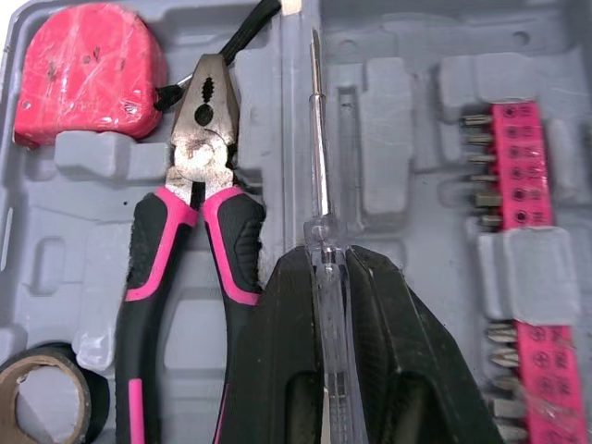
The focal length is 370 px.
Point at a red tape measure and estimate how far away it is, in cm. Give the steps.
Location: (89, 74)
Edge pixels: (22, 79), (166, 66)
Apparent size = √((166 − 22)² + (79 − 66)²) = 145 px
True size ≈ 5.9 cm
Depth = focal length × true size / apparent size = 370 × 5.9 / 145 = 15.1 cm
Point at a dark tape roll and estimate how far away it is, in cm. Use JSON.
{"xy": [45, 398], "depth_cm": 13.5}
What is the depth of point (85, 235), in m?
0.146
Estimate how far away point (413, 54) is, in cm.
14.6
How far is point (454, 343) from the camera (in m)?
0.063
